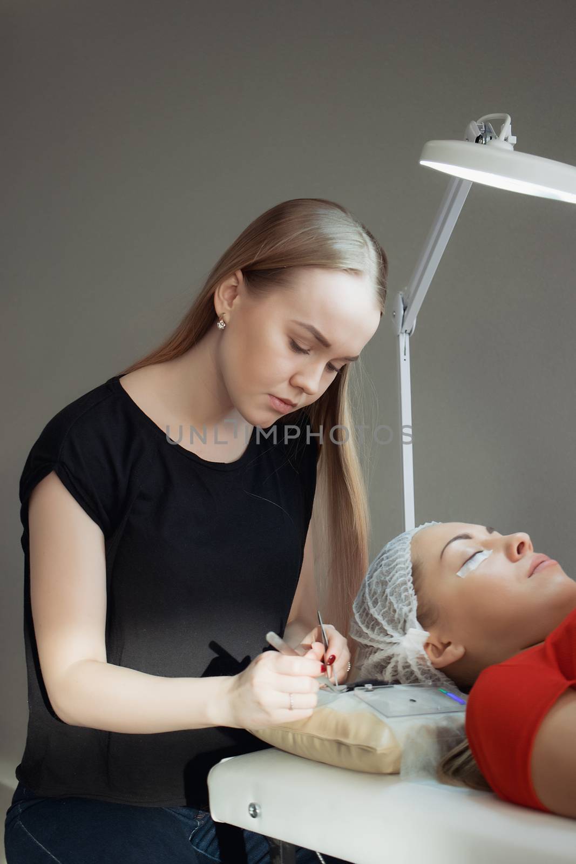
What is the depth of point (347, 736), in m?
0.916
